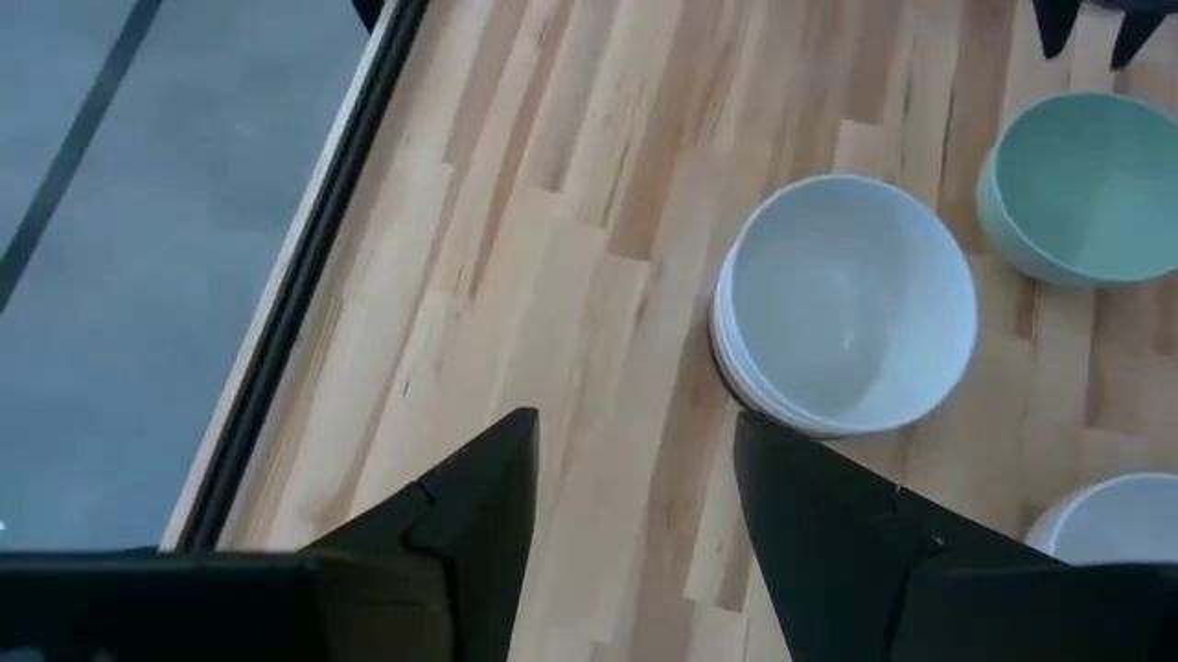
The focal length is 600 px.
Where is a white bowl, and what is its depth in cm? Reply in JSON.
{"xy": [843, 293], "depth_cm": 41.6}
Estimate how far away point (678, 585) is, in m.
0.444
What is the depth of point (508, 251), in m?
0.511
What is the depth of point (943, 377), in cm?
33.9
